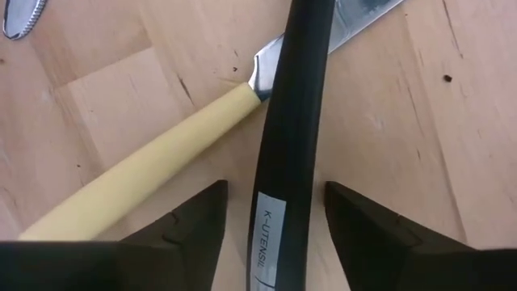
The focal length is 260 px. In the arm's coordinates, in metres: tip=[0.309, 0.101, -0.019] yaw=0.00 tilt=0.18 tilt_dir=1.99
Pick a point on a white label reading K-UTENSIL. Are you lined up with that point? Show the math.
White label reading K-UTENSIL: pixel (270, 213)
Where the gripper would land: (281, 191)
Gap right in the image ≈ -0.004 m
Gap up in the image ≈ 0.005 m (measured in the arm's xy plane; from this camera angle, the point appears below the landing spot)
Image right, in the arm's axes = (cos(yaw), sin(yaw)) = (cos(0.00), sin(0.00)) = (1.000, 0.000)
Image up, in the arm's axes = (-sin(yaw), cos(yaw)) = (0.000, 1.000)
Move = gap right × image right + gap up × image up = -0.004 × (1.000, 0.000) + 0.005 × (0.000, 1.000) = (-0.004, 0.005) m
New position = tip + move = (0.309, 0.101) + (-0.004, 0.005) = (0.305, 0.106) m
Distance to move = √((-0.004)² + 0.005²) = 0.006 m
Lined up (within 0.02 m)? 0.006 < 0.02, so yes
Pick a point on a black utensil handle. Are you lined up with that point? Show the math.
Black utensil handle: pixel (283, 191)
Where the gripper would land: (281, 191)
Gap right in the image ≈ 0.000 m
Gap up in the image ≈ 0.012 m
Image right, in the arm's axes = (cos(yaw), sin(yaw)) = (cos(0.00), sin(0.00)) = (1.000, 0.000)
Image up, in the arm's axes = (-sin(yaw), cos(yaw)) = (0.000, 1.000)
Move = gap right × image right + gap up × image up = 0.000 × (1.000, 0.000) + 0.012 × (0.000, 1.000) = (0.000, 0.012) m
New position = tip + move = (0.309, 0.101) + (0.000, 0.012) = (0.309, 0.113) m
Distance to move = √(0.000² + 0.012²) = 0.012 m
Lined up (within 0.02 m)? 0.012 < 0.02, so yes
